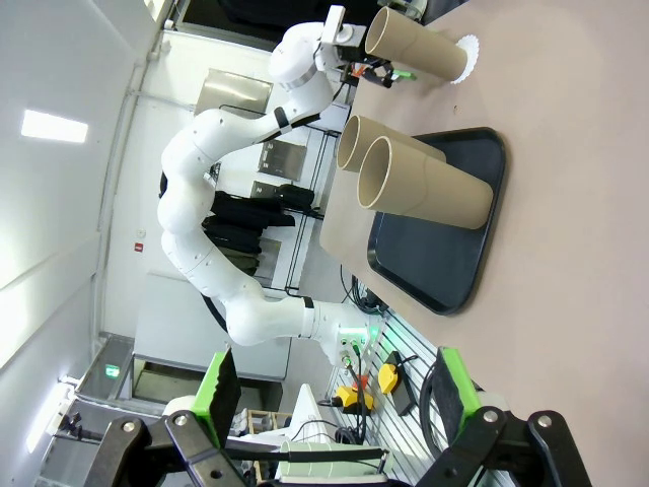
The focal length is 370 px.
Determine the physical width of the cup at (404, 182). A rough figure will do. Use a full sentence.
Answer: To fit around the cup at (404, 182), the fingers should spread 7 cm.
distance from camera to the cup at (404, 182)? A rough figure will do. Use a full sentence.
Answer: The distance between the camera and the cup at (404, 182) comes out to 38 cm.
